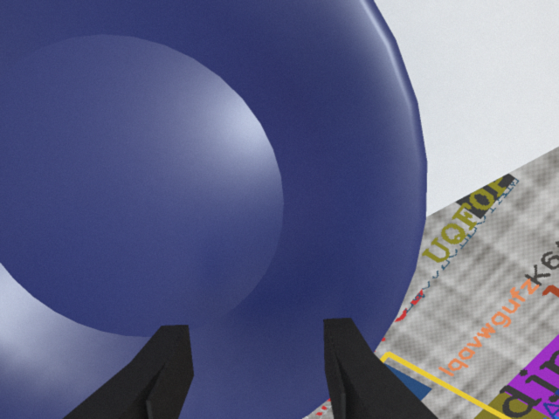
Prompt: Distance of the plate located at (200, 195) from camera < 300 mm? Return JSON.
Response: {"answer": true}

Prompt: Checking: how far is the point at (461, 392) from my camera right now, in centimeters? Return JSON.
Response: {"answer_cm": 14.6}

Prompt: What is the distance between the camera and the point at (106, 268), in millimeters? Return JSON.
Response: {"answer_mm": 122}

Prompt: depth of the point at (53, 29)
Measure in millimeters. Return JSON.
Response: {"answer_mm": 98}

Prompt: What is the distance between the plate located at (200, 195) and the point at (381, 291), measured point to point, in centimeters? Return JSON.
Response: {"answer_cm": 6.7}

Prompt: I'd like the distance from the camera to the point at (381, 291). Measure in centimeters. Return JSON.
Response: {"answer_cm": 10.6}

